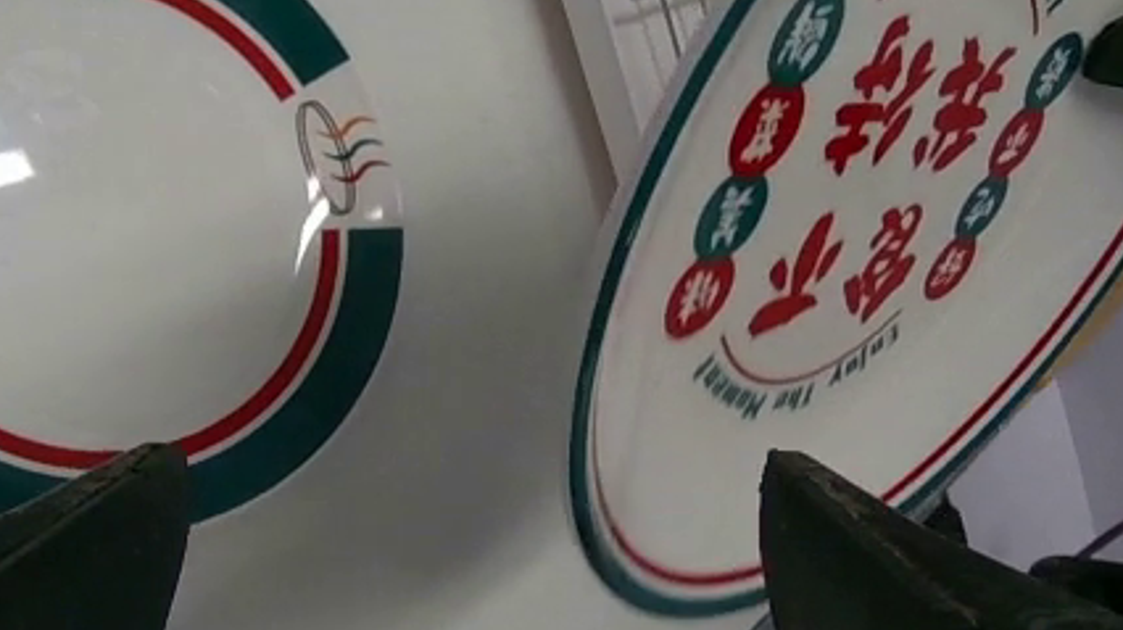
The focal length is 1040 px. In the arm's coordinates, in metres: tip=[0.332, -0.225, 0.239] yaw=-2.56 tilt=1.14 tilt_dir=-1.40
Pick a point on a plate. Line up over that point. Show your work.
Plate: at (59, 180)
Where the gripper would land: (16, 462)
Error right in the picture ≈ 0.001 m
Error up in the picture ≈ 0.084 m
Picture right, in the arm's axes = (cos(yaw), sin(yaw)) = (cos(-2.56), sin(-2.56)) = (-0.836, -0.549)
Picture up, in the arm's axes = (-sin(yaw), cos(yaw)) = (0.549, -0.836)
Move = error right × picture right + error up × picture up = 0.001 × (-0.836, -0.549) + 0.084 × (0.549, -0.836) = (0.045, -0.071) m
New position = tip + move = (0.332, -0.225) + (0.045, -0.071) = (0.377, -0.296) m
Distance to move = √(0.045² + (-0.071)²) = 0.084 m
Lined up before the move (within 0.02 m)? 0.084 ≥ 0.02, so no
